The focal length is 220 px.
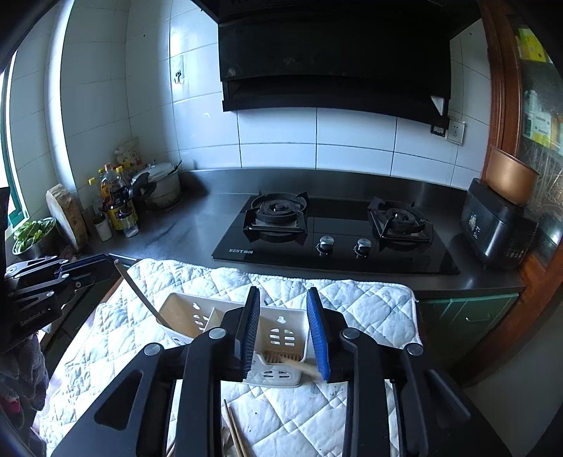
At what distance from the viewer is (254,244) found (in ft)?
2.104

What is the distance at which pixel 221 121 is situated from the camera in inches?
32.19

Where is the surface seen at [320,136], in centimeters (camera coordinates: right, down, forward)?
(15.8, -41.6, 79.4)

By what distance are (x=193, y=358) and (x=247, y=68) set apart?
2.801 feet

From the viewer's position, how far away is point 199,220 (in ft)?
2.581

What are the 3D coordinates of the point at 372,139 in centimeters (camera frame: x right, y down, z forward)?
(36.9, -40.6, 75.4)

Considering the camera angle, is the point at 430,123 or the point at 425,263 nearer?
the point at 425,263

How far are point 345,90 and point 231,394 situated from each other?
0.907 m

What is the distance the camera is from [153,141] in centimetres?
90.7

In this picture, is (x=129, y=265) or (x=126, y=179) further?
(x=126, y=179)

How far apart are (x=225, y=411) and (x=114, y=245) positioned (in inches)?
29.37

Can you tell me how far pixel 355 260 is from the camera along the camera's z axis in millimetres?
568

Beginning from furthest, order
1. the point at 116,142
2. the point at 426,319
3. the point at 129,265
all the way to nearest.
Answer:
the point at 116,142 > the point at 129,265 > the point at 426,319

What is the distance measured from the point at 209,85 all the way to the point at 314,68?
1.502 feet

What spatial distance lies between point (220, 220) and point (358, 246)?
1.596 ft

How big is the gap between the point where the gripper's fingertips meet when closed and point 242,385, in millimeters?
264

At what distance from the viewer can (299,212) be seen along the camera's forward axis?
0.689 metres

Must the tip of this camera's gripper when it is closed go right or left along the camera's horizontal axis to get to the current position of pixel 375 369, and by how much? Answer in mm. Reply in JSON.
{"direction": "right", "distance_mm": 31}

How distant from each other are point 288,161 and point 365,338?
89.0 centimetres

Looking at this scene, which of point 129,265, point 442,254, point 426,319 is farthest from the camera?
point 129,265

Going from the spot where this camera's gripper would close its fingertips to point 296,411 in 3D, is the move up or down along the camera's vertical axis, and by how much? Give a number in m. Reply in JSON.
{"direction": "down", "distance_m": 0.222}

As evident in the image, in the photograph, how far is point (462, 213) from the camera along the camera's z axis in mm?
598

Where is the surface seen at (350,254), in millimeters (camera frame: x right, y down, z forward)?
(196, 42, 590)

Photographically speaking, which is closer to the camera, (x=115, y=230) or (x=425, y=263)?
(x=425, y=263)

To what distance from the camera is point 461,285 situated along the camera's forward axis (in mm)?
449

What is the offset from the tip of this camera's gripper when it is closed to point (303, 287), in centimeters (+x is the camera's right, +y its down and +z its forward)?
(4.9, 6.8, 33.9)

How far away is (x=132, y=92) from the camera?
745mm
